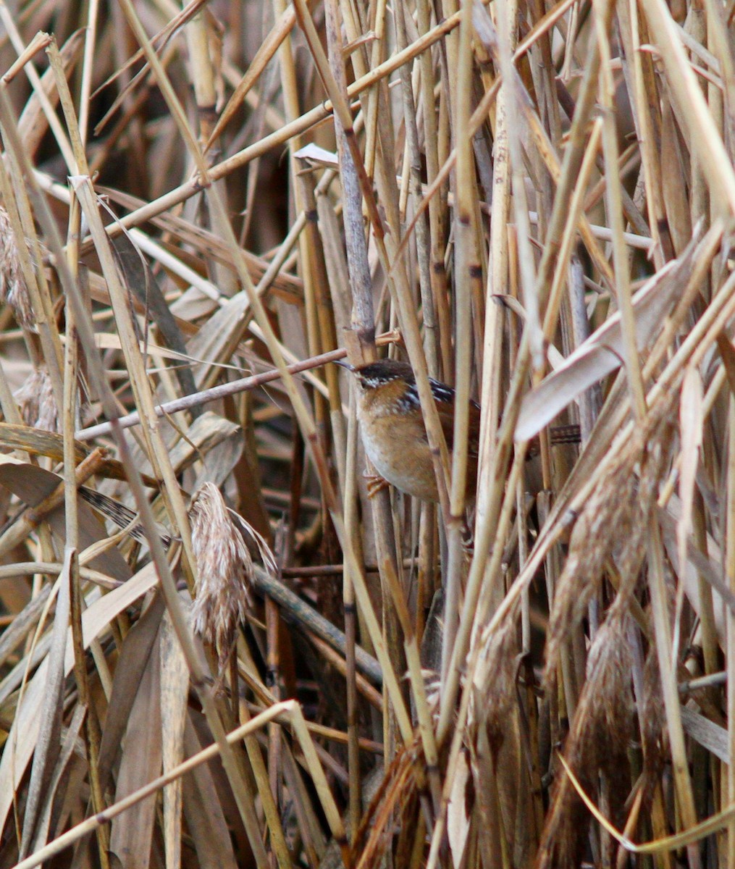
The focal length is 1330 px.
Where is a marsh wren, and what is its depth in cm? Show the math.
Position in the image: (408, 426)
Opposite edges: (339, 362), (577, 442)
Size in the image = √((577 - 339)² + (442 - 362)²) = 251 px
Actual size ≈ 13.1 cm
Depth = focal length · actual size / size in the image = 1330 · 13.1 / 251 = 69.4 cm
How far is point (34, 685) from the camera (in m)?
0.629
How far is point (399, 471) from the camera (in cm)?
65.5
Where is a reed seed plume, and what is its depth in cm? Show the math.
Position in the image: (219, 571)
Opposite edges: (210, 482), (224, 660)
Size in the image = √((224 - 210)² + (660 - 482)²) = 179 px
Actual size ≈ 7.3 cm
Depth = focal length · actual size / size in the image = 1330 · 7.3 / 179 = 54.2 cm
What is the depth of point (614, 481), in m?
0.463
